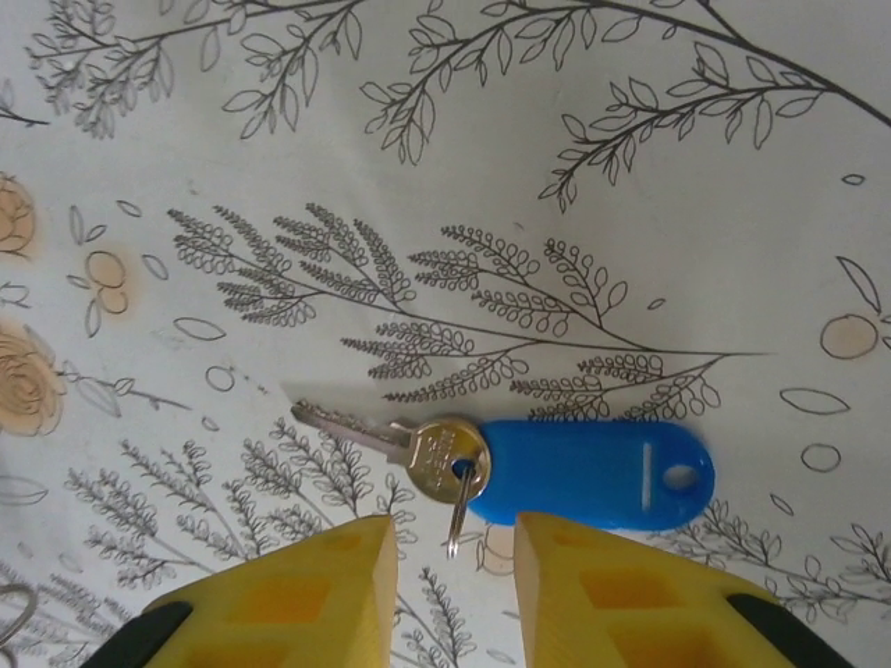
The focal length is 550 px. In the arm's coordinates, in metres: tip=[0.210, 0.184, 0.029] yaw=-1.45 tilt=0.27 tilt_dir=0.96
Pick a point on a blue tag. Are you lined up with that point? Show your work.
Blue tag: pixel (599, 480)
Going straight down, the gripper lands at: (470, 492)
Error right in the image ≈ 0.024 m
Error up in the image ≈ 0.004 m
Image right, in the arm's axes = (cos(yaw), sin(yaw)) = (cos(-1.45), sin(-1.45)) = (0.121, -0.993)
Image up, in the arm's axes = (-sin(yaw), cos(yaw)) = (0.993, 0.121)
Move = error right · image right + error up · image up = 0.024 · (0.121, -0.993) + 0.004 · (0.993, 0.121) = (0.007, -0.023) m
Goal = tip + move = (0.210, 0.184) + (0.007, -0.023) = (0.217, 0.161) m
Distance to move = √(0.007² + (-0.023)²) = 0.024 m
Lined up (within 0.02 m)? 0.024 ≥ 0.02, so no
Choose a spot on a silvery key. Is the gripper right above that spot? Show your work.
Silvery key: pixel (418, 448)
Going straight down, the gripper lands at: (470, 492)
Error right in the image ≈ -0.011 m
Error up in the image ≈ 0.008 m
Image right, in the arm's axes = (cos(yaw), sin(yaw)) = (cos(-1.45), sin(-1.45)) = (0.121, -0.993)
Image up, in the arm's axes = (-sin(yaw), cos(yaw)) = (0.993, 0.121)
Move = error right · image right + error up · image up = -0.011 · (0.121, -0.993) + 0.008 · (0.993, 0.121) = (0.007, 0.012) m
Goal = tip + move = (0.210, 0.184) + (0.007, 0.012) = (0.217, 0.196) m
Distance to move = √(0.007² + 0.012²) = 0.014 m
Lined up (within 0.02 m)? 0.014 < 0.02, so yes
